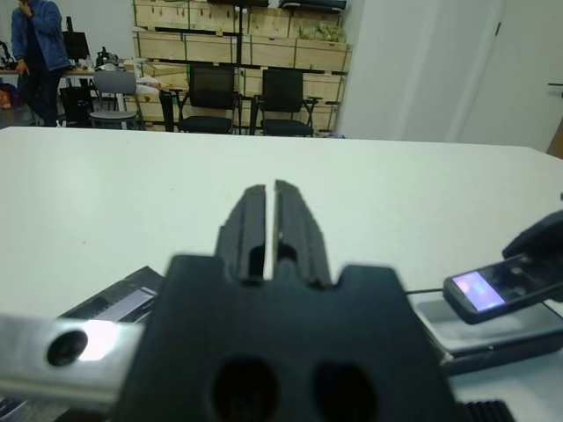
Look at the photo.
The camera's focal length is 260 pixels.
Q: distance camera the point at [474, 112]
A) 13.2 ft
B) 24.4 ft
C) 45.1 ft
D) 7.1 ft
A: D)
Q: distance camera the point at [516, 139]
A) 8.5 ft
B) 6.1 ft
C) 4.3 ft
A: B)
Q: distance camera the point at [127, 246]
A) 0.8 ft
B) 0.5 ft
C) 1.3 ft
A: A)
Q: distance camera the point at [230, 95]
A) 4.4 ft
B) 7.3 ft
A: B)
